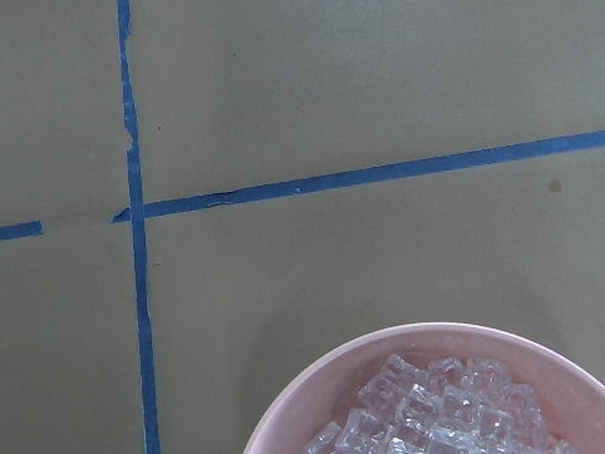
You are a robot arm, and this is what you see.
### Which lies at a shorter distance from the camera: the point at (x=403, y=284) or the point at (x=401, y=424)?
The point at (x=401, y=424)

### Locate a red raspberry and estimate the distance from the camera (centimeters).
I can't find the red raspberry in this picture.

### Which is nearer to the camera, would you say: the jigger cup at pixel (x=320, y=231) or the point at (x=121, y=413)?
This photo doesn't show any jigger cup.

### The ice at pixel (x=447, y=438): less than 50 centimetres from camera? Answer yes or no.
Yes

